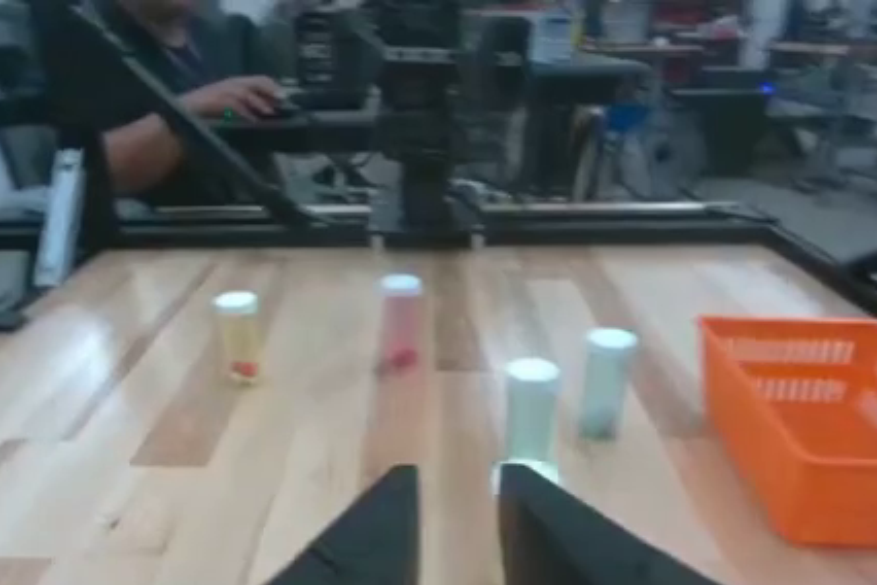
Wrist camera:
- State whether the fingertips appear to the right or left of the white cap near (235, 301) in the image.
A: right
B: left
- A: right
- If the robot picked up the white cap near (235, 301), would it need to carry it left or right to reach the orange basket near (838, 390)?
A: right
B: left
- A: right
